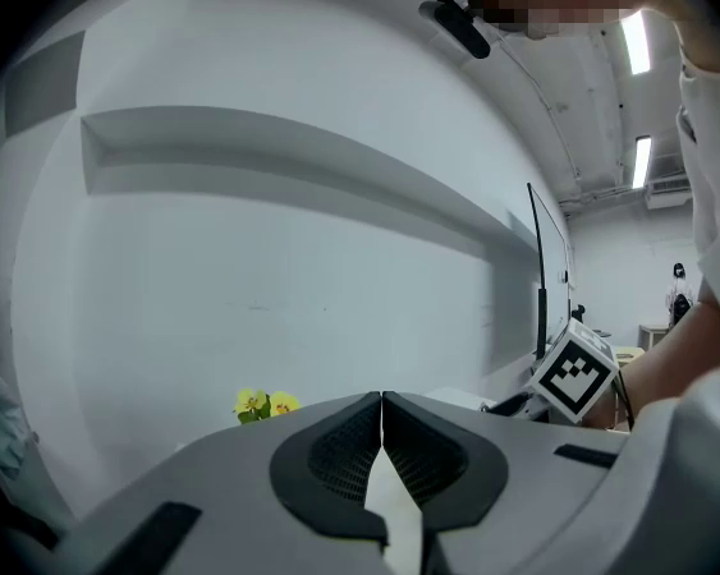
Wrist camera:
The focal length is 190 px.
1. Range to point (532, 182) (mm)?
Approximately 1378 millimetres.
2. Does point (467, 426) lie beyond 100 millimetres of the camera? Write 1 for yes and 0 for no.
0
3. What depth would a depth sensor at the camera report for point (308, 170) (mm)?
Approximately 533 millimetres.
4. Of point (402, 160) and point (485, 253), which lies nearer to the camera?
Point (402, 160).
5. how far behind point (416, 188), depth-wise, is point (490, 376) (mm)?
Approximately 325 millimetres.
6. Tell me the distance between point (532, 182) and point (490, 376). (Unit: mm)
Approximately 1940 millimetres.
